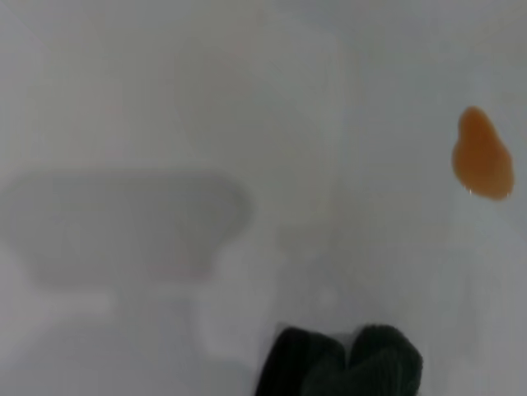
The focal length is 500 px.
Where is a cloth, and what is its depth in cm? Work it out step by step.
Pixel: (342, 363)
Endpoints: (266, 360), (422, 360)
Span in the image = 422 - 266 = 156 px
Physical span ≈ 7.0 cm
Distance from the camera = focal length · physical span / span in the image = 500 · 7.0 / 156 = 22.4 cm
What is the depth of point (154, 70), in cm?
24.1
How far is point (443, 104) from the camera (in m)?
0.259
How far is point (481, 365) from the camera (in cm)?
23.1
